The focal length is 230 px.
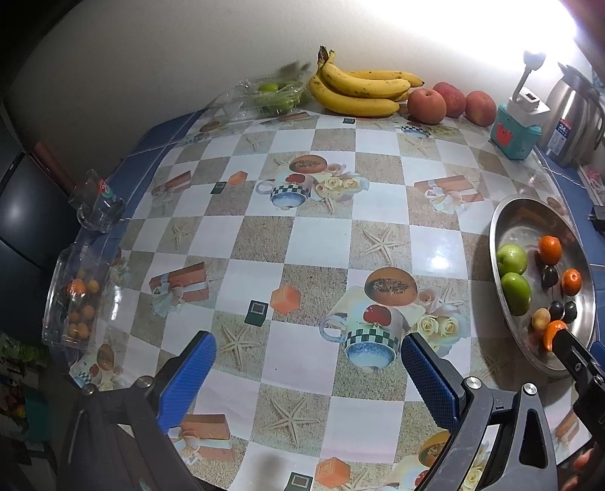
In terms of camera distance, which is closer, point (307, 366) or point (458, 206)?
point (307, 366)

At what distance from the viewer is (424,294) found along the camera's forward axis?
0.675ft

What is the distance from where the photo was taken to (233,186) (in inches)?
12.05

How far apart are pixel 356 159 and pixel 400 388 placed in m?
0.282

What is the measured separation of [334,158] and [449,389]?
1.005 ft

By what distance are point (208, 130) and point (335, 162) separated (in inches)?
12.20

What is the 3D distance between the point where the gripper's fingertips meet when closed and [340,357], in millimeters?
84

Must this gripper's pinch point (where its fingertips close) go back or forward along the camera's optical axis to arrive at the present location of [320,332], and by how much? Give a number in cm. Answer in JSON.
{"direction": "forward", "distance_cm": 7.5}

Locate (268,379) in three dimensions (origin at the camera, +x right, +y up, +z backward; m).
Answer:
(-0.035, -0.104, -0.193)

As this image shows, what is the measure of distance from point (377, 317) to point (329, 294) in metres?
0.051

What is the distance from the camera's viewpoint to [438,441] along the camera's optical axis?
139mm

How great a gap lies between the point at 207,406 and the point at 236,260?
0.163m

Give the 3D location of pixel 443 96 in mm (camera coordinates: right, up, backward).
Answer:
(261, 324, -294)

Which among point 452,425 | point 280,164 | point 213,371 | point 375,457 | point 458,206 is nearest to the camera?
point 452,425

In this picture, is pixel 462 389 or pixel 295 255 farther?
pixel 295 255

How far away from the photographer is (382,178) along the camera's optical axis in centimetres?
27.2

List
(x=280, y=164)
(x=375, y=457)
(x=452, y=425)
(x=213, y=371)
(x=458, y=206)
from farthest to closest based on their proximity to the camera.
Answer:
(x=280, y=164), (x=458, y=206), (x=213, y=371), (x=375, y=457), (x=452, y=425)

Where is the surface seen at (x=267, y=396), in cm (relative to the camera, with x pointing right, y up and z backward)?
(-3.6, -11.9, -18.6)

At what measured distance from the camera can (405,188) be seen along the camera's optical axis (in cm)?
26.1

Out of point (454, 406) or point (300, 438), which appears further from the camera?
point (300, 438)

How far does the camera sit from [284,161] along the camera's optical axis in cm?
31.1

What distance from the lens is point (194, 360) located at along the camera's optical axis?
8.5 cm

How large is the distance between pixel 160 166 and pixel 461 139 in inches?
22.33

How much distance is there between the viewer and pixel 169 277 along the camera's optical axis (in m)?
0.259

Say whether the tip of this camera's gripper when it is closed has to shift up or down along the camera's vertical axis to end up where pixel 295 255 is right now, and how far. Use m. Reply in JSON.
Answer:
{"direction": "up", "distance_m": 0.046}

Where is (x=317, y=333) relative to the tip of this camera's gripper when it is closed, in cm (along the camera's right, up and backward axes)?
(1.0, -2.7, -7.5)

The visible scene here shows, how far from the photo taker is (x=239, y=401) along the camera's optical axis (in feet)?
0.612
